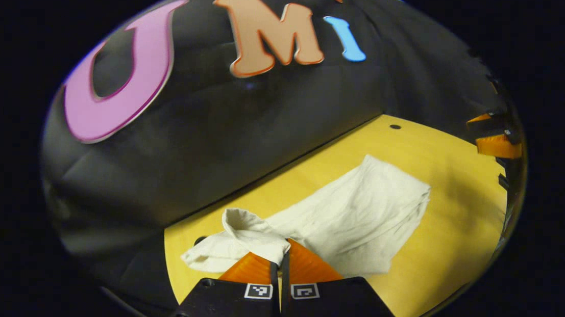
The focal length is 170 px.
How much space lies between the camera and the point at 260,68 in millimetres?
333

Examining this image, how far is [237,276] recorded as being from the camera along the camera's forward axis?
77 millimetres

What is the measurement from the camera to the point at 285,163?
0.524m

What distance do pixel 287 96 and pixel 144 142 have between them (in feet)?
1.221

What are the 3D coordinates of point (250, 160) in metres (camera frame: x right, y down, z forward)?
(-0.085, 0.006, 0.432)

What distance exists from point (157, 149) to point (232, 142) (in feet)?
0.594

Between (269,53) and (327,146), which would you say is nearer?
(269,53)

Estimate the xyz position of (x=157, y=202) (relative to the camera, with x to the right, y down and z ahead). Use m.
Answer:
(-0.319, 0.118, 0.314)

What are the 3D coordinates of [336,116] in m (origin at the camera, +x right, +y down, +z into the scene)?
(0.197, -0.177, 0.564)

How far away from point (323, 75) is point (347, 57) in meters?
0.202

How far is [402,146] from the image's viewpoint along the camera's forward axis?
0.487 m

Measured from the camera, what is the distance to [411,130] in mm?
579

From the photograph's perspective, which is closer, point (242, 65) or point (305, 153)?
point (242, 65)

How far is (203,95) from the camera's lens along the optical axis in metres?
0.287

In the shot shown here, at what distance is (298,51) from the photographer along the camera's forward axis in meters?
0.379

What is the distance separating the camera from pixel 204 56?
24.2cm

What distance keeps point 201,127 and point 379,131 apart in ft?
2.194

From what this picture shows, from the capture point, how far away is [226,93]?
1.040 ft

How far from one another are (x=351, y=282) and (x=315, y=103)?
1.681ft

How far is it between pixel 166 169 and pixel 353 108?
69.3 centimetres

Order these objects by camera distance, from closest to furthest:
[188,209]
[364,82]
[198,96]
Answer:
[198,96]
[188,209]
[364,82]

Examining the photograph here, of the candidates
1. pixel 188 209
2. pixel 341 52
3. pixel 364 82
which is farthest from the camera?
pixel 364 82

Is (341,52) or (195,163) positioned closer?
(195,163)
